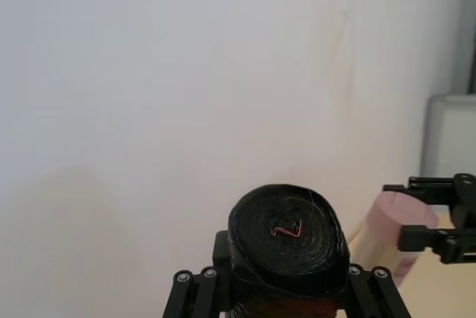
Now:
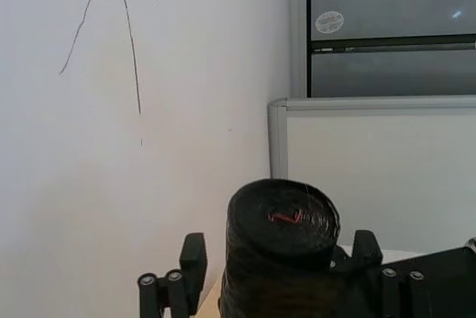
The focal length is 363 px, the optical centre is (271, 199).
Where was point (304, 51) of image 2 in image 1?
[469, 51]
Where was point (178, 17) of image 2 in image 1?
[376, 43]
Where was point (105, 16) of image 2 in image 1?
[343, 51]
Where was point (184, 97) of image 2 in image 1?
[372, 94]
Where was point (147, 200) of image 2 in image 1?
[344, 154]
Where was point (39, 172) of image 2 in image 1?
[309, 128]
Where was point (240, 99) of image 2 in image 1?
[407, 95]
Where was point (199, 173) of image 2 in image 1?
[373, 145]
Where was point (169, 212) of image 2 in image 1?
[353, 165]
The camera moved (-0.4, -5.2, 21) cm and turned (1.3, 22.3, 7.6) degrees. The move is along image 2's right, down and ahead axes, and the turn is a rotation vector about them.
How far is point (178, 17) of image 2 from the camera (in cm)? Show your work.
In image 1: (376, 43)
Lens distortion: small
With the camera's turn undone = (376, 43) rotated by (-1.3, -22.3, -7.6) degrees = (212, 53)
Disparity in y = 53 - 17 = 36 px
Pixels from centre = 53 - 199 = -146 px
Depth = (focal length * move down - pixels from centre * move ahead) / disparity = (363 * (-5.2) - (-146) * 21) / 36 = (-1887.6 - (-3066)) / 36 = 1178.4 / 36 = 32.7 cm
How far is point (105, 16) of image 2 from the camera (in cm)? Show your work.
In image 1: (343, 51)
Lens distortion: small
With the camera's turn undone = (343, 51) rotated by (-1.3, -22.3, -7.6) degrees = (180, 60)
Disparity in x = 180 - 105 = 75 px
Pixels from centre = 180 - 271 = -91 px
Depth = (focal length * move right - pixels from centre * move ahead) / disparity = (363 * (-0.4) - (-91) * 21) / 75 = (-145.2 - (-1911)) / 75 = 1765.8 / 75 = 23.5 cm
